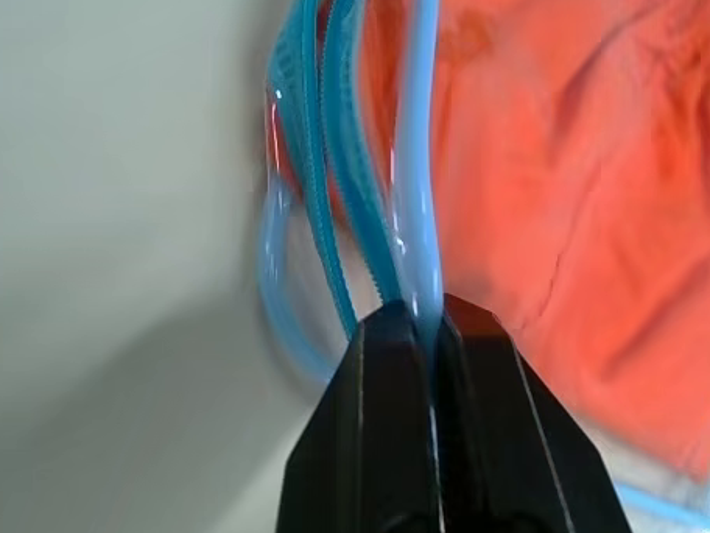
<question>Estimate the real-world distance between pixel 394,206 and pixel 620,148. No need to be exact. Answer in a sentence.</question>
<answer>The Euclidean distance from pixel 394,206 to pixel 620,148 measures 10 cm.</answer>
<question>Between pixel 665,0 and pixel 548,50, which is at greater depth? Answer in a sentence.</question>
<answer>Between pixel 548,50 and pixel 665,0, the one that lies farther from the camera is pixel 665,0.</answer>
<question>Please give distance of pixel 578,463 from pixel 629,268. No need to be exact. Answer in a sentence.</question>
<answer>Measured point to point, pixel 578,463 and pixel 629,268 are 12 cm apart.</answer>
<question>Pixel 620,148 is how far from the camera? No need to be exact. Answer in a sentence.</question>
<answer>Along the camera's viewing axis, pixel 620,148 is 17 cm out.</answer>
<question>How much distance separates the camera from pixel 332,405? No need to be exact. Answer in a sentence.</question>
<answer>The camera is separated from pixel 332,405 by 7 cm.</answer>
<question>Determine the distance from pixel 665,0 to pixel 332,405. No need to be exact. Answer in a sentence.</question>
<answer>Between pixel 665,0 and pixel 332,405, the distance is 18 cm.</answer>
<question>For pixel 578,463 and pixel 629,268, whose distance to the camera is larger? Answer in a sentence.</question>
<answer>Of pixel 578,463 and pixel 629,268, the more distant from the viewpoint is pixel 629,268.</answer>
